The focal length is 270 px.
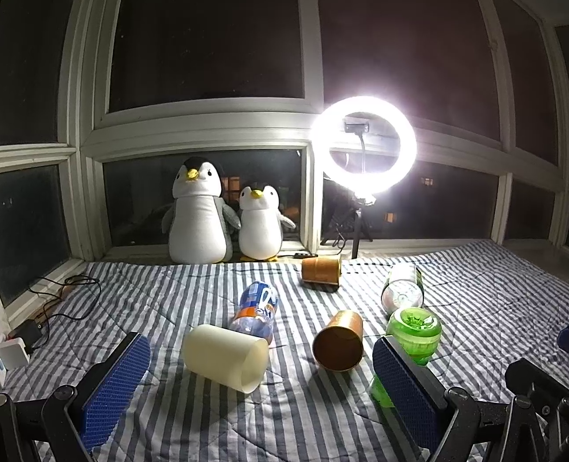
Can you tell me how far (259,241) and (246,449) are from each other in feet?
1.806

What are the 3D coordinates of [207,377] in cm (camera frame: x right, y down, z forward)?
(-9.6, 18.6, 29.9)

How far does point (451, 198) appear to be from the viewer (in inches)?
35.69

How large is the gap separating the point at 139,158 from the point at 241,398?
0.737 meters

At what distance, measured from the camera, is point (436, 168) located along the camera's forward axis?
865 mm

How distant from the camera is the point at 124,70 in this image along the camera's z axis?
622mm

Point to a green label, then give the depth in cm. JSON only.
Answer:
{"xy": [404, 291], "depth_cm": 45.8}

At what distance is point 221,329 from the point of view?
33.0 cm

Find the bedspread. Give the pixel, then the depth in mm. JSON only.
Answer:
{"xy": [261, 439], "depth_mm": 229}

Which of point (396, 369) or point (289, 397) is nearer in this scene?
point (396, 369)

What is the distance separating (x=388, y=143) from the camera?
747mm

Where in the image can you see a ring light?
(364, 144)

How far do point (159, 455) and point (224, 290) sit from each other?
0.393 m

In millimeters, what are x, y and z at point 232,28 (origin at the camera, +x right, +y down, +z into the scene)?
(-138, -613, 638)

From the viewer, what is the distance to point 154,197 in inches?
30.49

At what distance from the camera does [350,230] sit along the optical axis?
0.788m

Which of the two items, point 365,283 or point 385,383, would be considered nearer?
point 385,383

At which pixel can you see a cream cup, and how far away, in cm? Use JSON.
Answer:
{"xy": [225, 358], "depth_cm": 28.6}

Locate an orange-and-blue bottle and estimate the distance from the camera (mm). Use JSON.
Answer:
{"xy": [256, 311], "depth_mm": 387}

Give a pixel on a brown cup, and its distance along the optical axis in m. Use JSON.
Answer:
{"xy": [339, 341], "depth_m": 0.351}

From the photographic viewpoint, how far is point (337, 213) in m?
0.832

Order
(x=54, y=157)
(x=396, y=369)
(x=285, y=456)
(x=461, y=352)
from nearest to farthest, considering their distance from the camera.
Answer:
(x=396, y=369) < (x=285, y=456) < (x=461, y=352) < (x=54, y=157)

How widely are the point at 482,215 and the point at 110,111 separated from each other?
4.741ft
